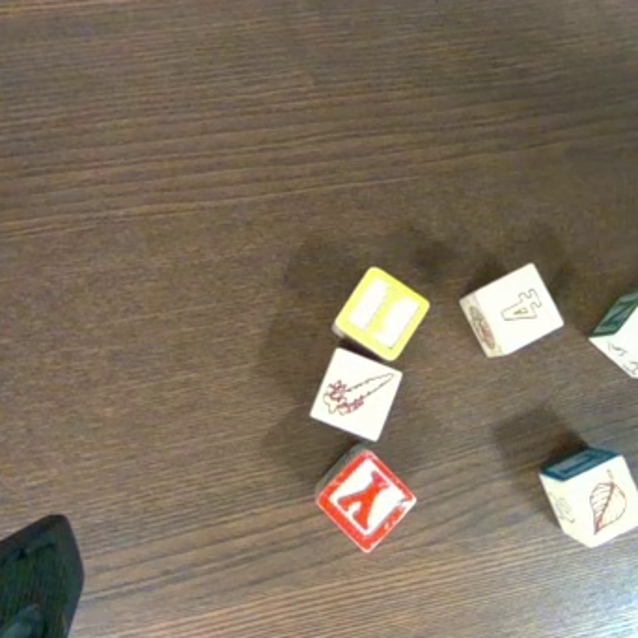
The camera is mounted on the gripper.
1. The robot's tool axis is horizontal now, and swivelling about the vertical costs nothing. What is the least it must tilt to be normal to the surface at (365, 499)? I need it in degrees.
89 deg
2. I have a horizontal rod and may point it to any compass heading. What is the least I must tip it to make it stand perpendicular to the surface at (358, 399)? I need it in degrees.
89 deg
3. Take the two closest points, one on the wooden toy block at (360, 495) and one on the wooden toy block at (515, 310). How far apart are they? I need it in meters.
0.066 m
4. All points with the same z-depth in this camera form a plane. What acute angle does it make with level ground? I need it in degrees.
7 deg
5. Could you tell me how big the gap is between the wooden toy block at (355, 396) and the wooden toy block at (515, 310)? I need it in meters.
0.040 m
